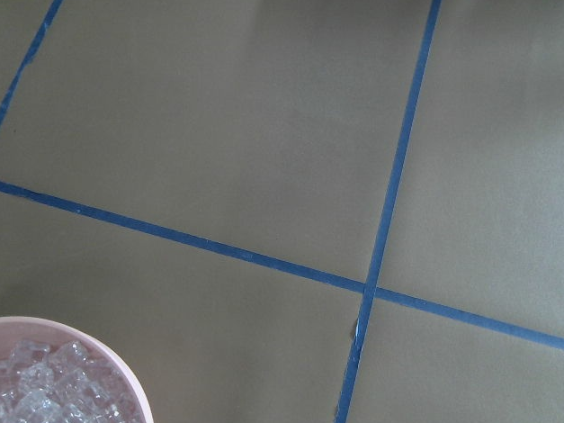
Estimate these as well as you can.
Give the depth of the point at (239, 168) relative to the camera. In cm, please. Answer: 41.7 centimeters
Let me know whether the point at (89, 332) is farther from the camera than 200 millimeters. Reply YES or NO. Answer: YES
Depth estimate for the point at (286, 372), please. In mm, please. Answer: 374 millimeters
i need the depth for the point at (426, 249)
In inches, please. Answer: 15.9 inches
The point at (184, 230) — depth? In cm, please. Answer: 40.0 centimeters
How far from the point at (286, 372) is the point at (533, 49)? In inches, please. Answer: 17.2 inches
